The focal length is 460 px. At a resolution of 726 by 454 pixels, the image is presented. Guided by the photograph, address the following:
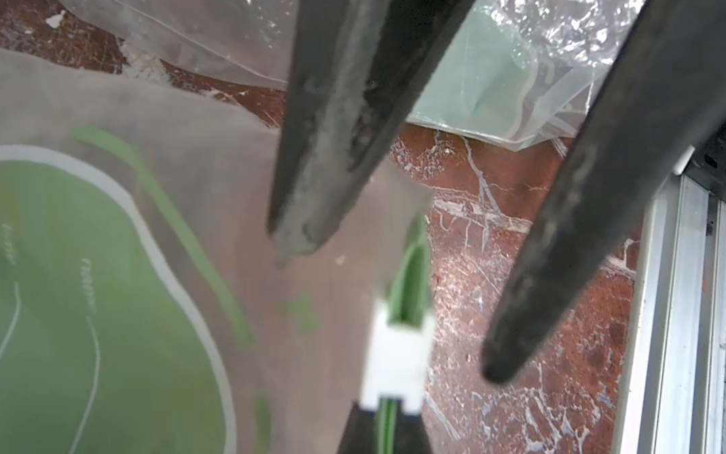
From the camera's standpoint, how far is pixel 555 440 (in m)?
0.20

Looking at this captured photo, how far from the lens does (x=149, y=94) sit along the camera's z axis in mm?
182

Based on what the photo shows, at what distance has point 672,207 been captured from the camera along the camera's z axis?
0.850 ft

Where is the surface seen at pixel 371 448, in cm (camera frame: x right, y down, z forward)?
(0.2, 3.3, 8.0)

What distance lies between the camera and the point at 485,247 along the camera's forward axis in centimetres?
21.5

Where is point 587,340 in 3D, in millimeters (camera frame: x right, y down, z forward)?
(107, 49, 221)

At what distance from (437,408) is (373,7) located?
169 millimetres

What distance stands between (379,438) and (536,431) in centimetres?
15.1

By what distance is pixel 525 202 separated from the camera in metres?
0.23

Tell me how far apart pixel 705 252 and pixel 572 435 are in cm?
13.8

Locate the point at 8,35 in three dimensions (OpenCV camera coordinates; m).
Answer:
(-0.134, -0.069, 0.173)

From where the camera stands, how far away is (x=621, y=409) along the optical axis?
21.9 cm

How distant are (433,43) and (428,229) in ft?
0.43

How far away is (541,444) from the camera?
203 millimetres

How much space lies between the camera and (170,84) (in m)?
0.19

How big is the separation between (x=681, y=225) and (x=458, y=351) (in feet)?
0.54

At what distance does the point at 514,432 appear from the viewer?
7.89 inches
